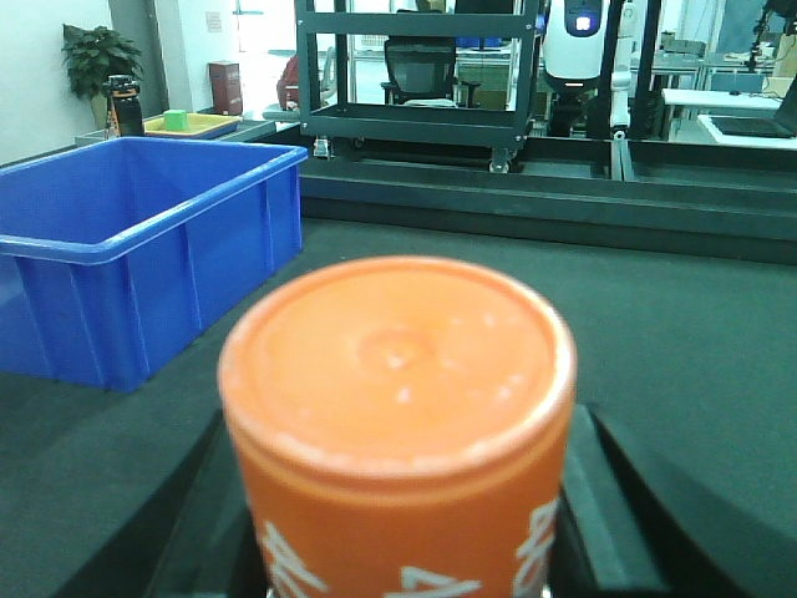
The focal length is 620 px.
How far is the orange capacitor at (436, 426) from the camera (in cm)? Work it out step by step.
Physical span ~ 4.5 cm
Edge pixels: (228, 426), (568, 426)
Span in pixels = 568 - 228 = 340 px
Depth = focal length * physical span / span in pixels = 620 * 4.5 / 340 = 8.2 cm
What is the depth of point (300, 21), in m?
1.734
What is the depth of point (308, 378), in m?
0.086
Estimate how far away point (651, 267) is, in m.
0.951
